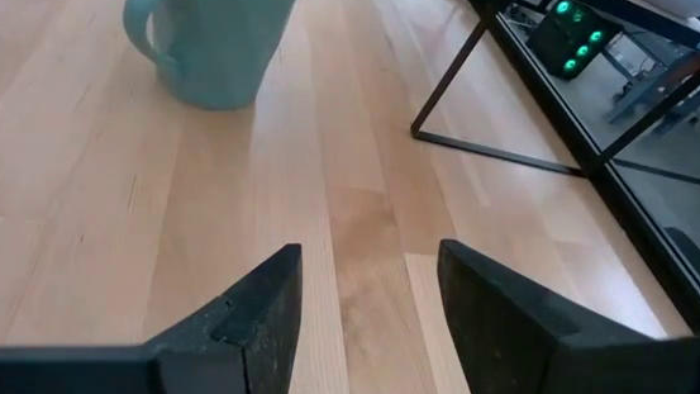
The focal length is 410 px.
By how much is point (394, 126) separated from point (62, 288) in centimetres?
25.0

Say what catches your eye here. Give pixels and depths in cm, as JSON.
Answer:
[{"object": "green mug", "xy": [222, 34], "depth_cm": 21.4}]

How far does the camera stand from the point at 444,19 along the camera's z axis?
0.541m

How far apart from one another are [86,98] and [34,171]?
0.061 m

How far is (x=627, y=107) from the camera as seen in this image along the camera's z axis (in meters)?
3.236

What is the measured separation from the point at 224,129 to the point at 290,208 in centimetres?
6.9

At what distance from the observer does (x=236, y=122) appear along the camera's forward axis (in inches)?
10.37

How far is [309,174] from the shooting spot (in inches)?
10.19

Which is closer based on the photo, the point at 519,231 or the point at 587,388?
the point at 587,388

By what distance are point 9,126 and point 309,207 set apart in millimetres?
160

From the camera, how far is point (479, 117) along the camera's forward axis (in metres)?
0.401

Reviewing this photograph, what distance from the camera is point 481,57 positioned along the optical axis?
19.90 inches

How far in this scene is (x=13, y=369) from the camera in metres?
0.033

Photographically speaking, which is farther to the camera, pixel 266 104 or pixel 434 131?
pixel 434 131

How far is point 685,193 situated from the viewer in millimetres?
2928

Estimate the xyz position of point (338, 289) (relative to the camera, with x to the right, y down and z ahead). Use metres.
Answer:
(-0.006, 0.048, 0.212)

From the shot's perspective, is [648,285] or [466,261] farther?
[648,285]

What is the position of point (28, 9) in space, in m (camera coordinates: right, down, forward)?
(-0.209, -0.122, 0.253)
